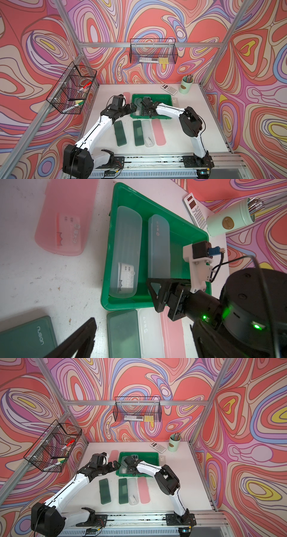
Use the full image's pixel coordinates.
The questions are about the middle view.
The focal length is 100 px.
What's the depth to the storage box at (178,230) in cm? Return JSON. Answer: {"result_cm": 36.4}
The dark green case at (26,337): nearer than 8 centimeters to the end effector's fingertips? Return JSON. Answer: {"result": false}
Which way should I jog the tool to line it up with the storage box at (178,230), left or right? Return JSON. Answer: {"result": "right"}
